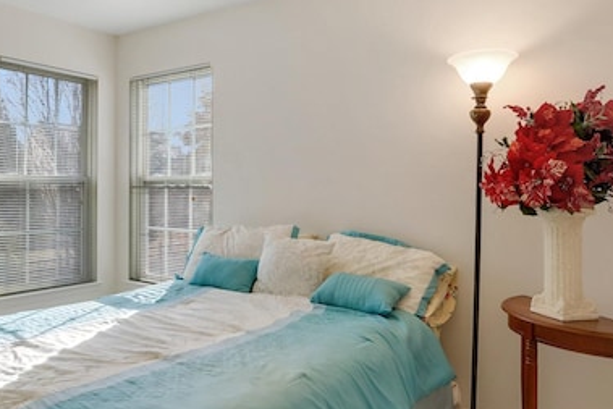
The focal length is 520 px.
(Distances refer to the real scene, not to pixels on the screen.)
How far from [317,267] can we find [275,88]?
51.2 inches

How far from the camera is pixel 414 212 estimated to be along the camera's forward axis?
305cm

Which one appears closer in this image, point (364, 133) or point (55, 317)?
point (55, 317)

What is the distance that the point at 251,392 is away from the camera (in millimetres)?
1604

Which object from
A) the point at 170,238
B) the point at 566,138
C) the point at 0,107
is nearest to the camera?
the point at 566,138

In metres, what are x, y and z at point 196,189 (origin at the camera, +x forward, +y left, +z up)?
(3.97, 0.87, 0.12)

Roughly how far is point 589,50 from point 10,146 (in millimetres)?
3623

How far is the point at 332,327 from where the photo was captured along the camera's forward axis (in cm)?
235

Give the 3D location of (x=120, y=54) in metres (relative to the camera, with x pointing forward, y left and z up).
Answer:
(4.22, 1.61, 1.31)

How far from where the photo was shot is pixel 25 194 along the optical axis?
365cm

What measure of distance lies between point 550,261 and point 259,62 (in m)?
2.17

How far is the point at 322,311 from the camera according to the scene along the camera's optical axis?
104 inches

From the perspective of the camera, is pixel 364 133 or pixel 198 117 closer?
pixel 364 133

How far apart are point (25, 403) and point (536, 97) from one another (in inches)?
102

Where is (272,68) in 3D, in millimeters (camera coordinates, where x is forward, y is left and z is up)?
(3490, 240, 931)

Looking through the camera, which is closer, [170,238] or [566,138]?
[566,138]

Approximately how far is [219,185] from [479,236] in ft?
6.09

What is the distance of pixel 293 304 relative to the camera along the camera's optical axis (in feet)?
8.95

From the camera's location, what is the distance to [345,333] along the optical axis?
2251 mm

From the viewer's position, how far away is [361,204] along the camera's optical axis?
321cm

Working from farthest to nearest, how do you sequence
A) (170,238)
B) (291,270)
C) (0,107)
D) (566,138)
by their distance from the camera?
(170,238), (0,107), (291,270), (566,138)

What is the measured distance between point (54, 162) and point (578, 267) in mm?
3512

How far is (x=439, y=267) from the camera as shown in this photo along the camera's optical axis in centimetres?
282
